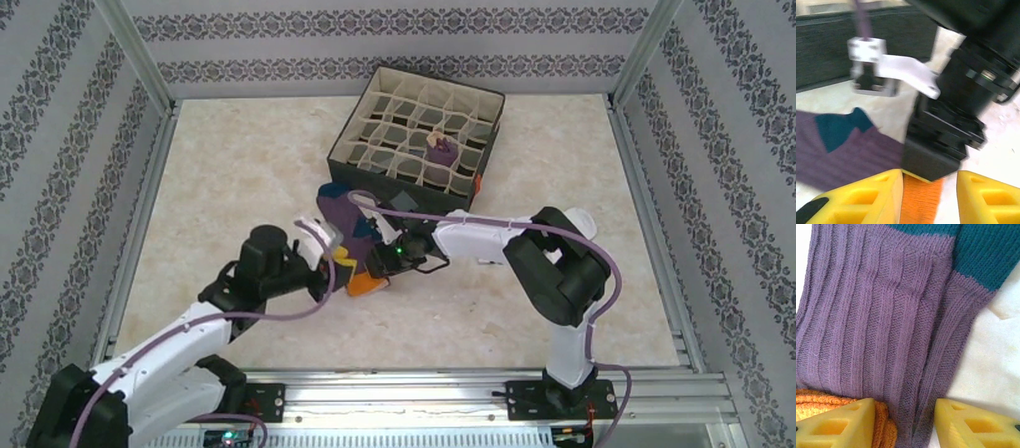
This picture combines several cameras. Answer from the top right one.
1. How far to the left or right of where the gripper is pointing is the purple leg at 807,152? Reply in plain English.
The sideways correction needed to align the end effector with the purple leg at 807,152 is 14.3 centimetres left.
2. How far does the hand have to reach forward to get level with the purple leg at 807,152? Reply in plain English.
The gripper's remaining advance to be level with the purple leg at 807,152 is 10.4 centimetres.
